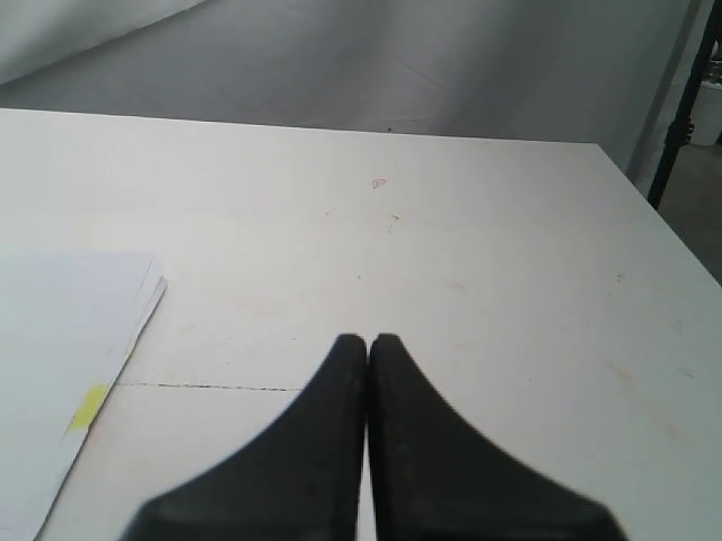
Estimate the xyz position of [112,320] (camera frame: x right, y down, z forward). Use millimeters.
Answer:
(-166, 48, 374)

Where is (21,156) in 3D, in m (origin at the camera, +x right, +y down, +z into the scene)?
(-0.337, -0.092, 0.559)

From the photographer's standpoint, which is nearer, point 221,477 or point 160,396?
point 221,477

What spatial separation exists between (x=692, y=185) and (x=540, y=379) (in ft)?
5.179

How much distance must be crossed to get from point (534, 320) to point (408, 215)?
0.536 ft

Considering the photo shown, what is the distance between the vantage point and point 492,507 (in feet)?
0.182

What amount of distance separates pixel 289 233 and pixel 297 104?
1.778 ft

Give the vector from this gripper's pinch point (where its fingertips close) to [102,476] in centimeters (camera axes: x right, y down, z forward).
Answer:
(-13.1, 8.1, 16.1)

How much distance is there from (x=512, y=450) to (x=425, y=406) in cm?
25.7

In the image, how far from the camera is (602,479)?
11.96 inches

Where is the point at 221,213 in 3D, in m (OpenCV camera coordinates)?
(-0.125, -0.032, 0.500)

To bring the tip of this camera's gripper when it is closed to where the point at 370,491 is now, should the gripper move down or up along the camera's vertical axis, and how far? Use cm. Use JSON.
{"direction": "down", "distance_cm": 8.9}

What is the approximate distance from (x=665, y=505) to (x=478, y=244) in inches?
9.78

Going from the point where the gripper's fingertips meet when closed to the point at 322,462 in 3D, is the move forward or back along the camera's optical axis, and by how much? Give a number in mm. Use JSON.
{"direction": "back", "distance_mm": 52}

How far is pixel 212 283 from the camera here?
0.416m

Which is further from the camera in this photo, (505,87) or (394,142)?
(505,87)

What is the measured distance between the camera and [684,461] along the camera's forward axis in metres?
0.317

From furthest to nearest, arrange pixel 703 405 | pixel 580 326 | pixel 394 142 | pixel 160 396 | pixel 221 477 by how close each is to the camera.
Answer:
1. pixel 394 142
2. pixel 580 326
3. pixel 703 405
4. pixel 160 396
5. pixel 221 477

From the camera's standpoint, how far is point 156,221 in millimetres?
481

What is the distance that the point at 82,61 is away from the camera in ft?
2.916

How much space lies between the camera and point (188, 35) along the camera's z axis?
2.901 ft

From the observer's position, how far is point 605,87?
0.990m

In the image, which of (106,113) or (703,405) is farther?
(106,113)

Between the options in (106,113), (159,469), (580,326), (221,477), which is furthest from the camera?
(106,113)

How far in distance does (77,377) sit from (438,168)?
415 mm

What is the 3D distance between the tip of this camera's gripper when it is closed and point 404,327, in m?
0.275

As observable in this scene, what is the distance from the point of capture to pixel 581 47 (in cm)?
94.9
